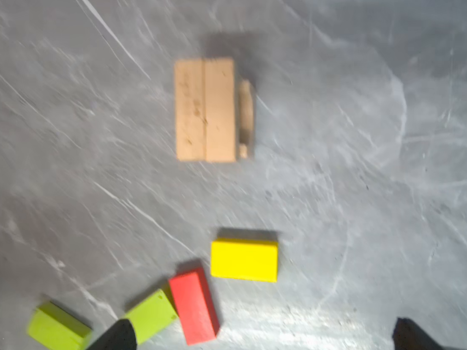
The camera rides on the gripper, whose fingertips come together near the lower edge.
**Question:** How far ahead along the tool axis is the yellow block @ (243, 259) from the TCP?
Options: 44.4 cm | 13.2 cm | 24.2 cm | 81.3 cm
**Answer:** 13.2 cm

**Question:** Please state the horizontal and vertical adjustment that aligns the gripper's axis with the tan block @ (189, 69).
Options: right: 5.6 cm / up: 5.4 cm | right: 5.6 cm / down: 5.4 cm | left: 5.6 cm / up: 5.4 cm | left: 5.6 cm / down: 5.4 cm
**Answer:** left: 5.6 cm / up: 5.4 cm

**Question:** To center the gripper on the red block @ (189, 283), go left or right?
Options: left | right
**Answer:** left

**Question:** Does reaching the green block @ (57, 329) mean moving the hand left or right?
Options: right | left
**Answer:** left

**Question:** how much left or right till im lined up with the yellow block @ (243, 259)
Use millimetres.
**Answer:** Left: 15 mm.

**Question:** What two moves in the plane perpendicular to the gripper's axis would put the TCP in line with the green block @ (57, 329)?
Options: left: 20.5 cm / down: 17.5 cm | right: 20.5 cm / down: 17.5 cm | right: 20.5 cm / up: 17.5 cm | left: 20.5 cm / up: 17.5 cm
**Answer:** left: 20.5 cm / down: 17.5 cm

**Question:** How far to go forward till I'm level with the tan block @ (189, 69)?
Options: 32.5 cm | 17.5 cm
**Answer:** 17.5 cm

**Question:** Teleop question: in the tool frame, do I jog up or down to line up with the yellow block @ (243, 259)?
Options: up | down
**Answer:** down

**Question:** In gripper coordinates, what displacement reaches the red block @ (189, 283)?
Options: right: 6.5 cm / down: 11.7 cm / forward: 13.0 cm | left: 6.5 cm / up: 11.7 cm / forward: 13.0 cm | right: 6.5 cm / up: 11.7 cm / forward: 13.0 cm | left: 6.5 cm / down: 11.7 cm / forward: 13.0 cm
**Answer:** left: 6.5 cm / down: 11.7 cm / forward: 13.0 cm

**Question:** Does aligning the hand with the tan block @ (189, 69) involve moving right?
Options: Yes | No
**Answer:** No

